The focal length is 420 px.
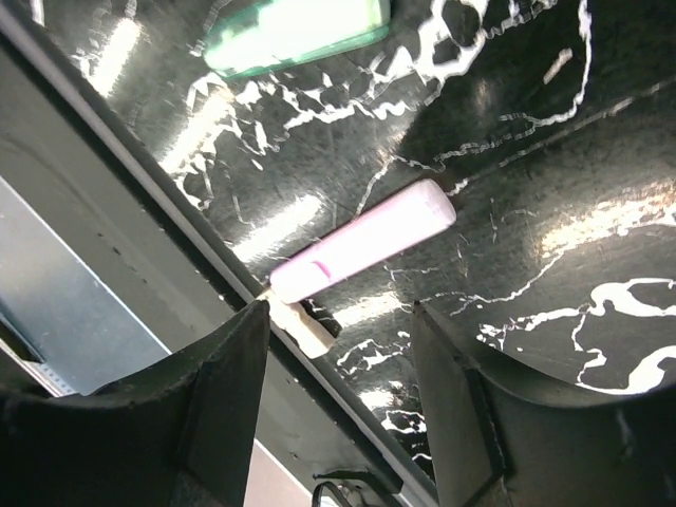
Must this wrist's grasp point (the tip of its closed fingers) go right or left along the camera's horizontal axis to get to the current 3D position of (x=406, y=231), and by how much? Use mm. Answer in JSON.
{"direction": "right", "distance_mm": 30}

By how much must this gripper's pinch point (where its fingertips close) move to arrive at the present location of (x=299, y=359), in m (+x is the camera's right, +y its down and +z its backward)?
(-0.032, 0.060, -0.173)

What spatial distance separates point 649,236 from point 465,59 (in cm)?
9.6

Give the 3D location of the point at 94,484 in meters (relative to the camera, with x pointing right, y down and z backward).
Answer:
(-0.032, 0.029, -0.052)

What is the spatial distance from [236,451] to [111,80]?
216mm

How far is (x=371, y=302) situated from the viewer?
238mm

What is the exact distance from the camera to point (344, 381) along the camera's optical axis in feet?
0.96

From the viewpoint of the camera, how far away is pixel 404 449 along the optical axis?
0.31 meters

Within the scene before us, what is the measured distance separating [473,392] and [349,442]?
286mm

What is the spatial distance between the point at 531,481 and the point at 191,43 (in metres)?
0.21

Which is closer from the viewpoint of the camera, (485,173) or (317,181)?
(485,173)

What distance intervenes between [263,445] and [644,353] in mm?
339

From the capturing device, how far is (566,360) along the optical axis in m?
0.20

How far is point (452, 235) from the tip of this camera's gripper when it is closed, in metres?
0.07

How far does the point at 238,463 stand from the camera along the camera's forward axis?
0.11 m

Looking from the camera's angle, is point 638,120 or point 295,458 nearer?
point 638,120

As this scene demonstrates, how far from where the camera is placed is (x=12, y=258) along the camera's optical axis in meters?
0.42

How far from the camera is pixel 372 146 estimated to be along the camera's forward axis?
182 mm

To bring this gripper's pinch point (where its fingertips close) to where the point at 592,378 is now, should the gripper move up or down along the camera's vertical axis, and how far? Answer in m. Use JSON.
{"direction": "down", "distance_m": 0.040}

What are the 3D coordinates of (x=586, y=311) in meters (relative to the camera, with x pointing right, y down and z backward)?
(0.109, 0.024, -0.183)

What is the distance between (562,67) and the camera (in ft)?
0.45

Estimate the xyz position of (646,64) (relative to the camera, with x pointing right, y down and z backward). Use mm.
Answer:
(95, -60, -127)

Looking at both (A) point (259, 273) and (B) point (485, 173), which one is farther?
(A) point (259, 273)

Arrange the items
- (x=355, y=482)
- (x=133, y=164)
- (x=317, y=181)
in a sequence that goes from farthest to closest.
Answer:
(x=355, y=482), (x=133, y=164), (x=317, y=181)

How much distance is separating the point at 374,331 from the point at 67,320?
0.38 m

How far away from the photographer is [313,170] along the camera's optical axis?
0.667 ft

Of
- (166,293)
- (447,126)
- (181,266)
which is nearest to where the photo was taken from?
(447,126)
